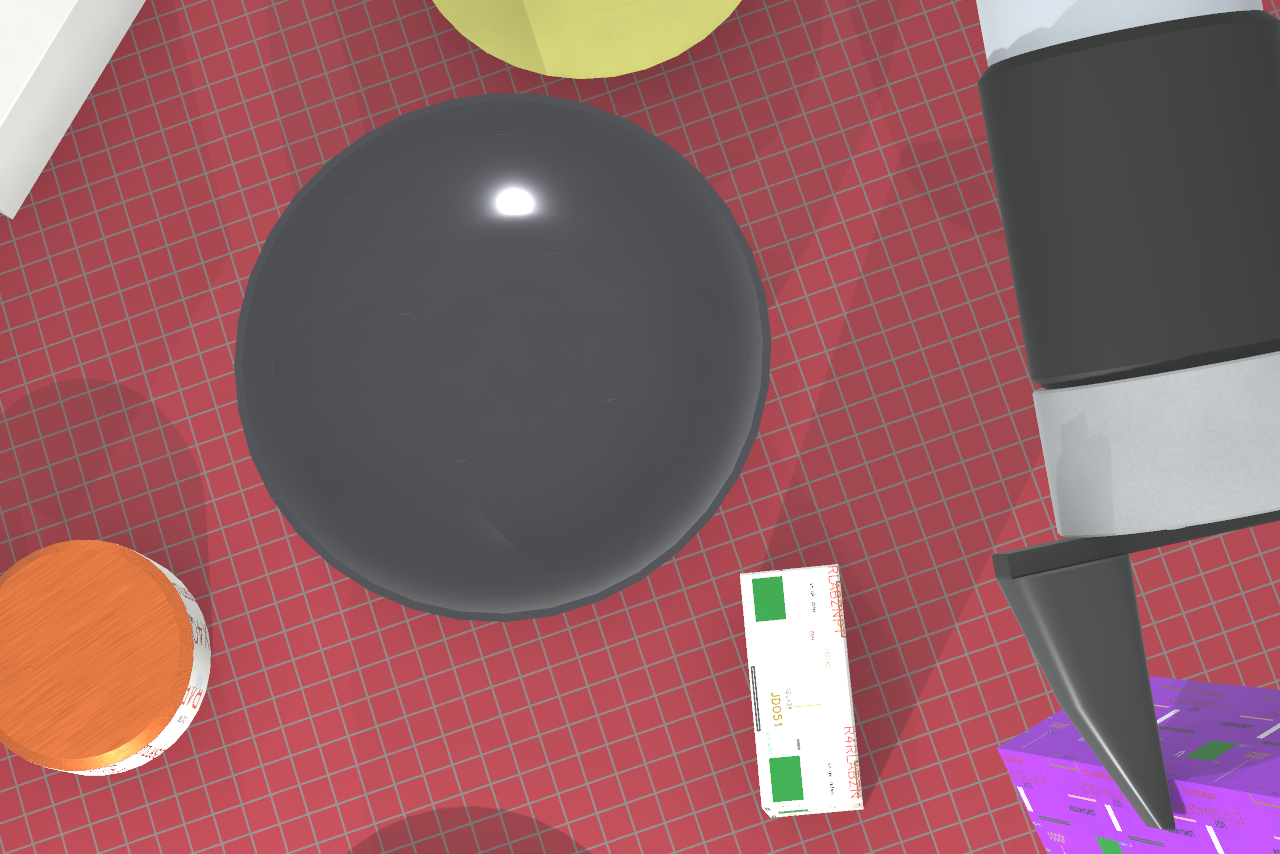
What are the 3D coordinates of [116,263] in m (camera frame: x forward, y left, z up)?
(1.048, 0.203, 0.063)

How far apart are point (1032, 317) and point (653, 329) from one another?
14.94 inches

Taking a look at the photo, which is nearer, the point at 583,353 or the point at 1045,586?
the point at 1045,586

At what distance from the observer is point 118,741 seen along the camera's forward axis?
3.204 feet

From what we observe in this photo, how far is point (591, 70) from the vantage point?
1.024 metres

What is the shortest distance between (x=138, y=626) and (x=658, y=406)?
0.682 ft

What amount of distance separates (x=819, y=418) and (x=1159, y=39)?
0.406 metres

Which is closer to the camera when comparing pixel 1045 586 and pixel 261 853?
pixel 1045 586

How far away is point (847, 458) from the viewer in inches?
39.69

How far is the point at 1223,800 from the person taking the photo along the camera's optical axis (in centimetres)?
62.6

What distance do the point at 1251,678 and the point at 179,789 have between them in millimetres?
397

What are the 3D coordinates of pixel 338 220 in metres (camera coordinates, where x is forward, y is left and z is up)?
(1.002, 0.112, 0.077)

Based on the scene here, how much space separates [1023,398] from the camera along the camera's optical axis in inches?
39.62

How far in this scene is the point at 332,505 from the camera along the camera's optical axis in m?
0.987

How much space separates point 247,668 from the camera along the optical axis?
1013mm

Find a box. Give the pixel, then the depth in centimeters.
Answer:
(801, 691), 91.9 centimeters

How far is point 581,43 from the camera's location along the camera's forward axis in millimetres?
1035

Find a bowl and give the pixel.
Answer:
[502,357]
